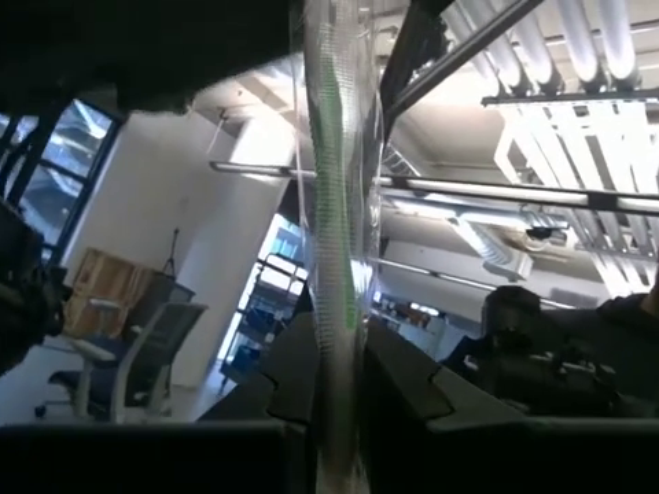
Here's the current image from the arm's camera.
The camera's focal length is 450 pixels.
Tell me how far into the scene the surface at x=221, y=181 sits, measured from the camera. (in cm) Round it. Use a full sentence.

As far as I can tell, the surface at x=221, y=181 is 449cm from the camera.

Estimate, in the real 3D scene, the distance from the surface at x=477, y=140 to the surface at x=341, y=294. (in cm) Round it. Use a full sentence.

Going straight from the surface at x=477, y=140 to the surface at x=341, y=294 covers 355cm.

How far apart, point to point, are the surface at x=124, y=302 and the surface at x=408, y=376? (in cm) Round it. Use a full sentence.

Taking depth into account, the surface at x=124, y=302 and the surface at x=408, y=376 are 443cm apart.

